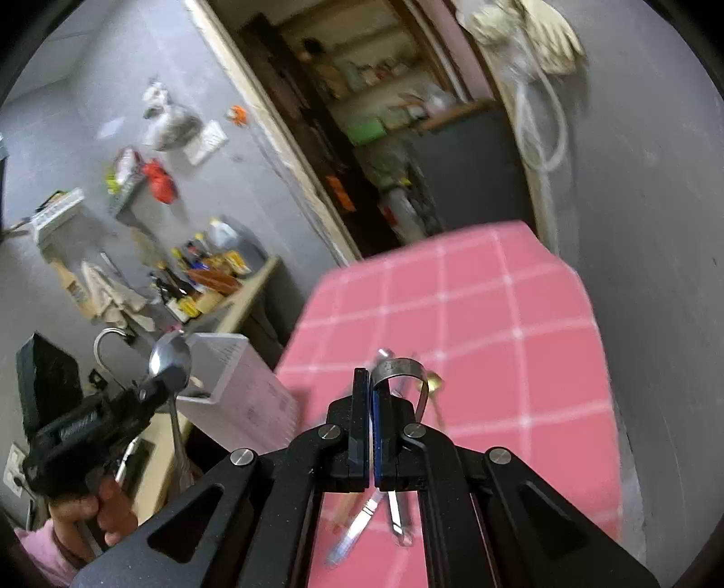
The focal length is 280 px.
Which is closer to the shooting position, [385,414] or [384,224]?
[385,414]

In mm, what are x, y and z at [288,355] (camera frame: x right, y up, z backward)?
(-137, -91, -490)

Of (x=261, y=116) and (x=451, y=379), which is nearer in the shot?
(x=451, y=379)

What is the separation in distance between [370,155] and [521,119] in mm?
1468

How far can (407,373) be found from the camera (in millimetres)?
108

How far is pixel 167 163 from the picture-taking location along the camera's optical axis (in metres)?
0.752

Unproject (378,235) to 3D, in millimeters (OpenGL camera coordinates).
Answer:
(90, 427, -1675)

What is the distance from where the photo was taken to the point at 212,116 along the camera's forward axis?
0.649 m

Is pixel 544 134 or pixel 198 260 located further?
pixel 198 260

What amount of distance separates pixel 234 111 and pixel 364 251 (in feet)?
2.240

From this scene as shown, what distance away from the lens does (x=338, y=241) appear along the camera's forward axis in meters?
0.931

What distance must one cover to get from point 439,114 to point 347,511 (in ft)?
4.991

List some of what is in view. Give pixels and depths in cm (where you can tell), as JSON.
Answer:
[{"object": "gold spoon", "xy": [435, 385]}, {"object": "bent steel tong", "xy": [398, 369], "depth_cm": 10.9}, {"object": "steel spoon", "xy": [170, 362], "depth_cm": 18.3}, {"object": "white hose", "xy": [539, 118], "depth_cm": 53.8}]

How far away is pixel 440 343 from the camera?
343 millimetres

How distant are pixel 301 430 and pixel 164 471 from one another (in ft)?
1.180

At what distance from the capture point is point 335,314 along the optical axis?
0.507 metres

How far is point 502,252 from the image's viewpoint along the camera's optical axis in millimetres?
390

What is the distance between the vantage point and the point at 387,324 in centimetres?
42.3
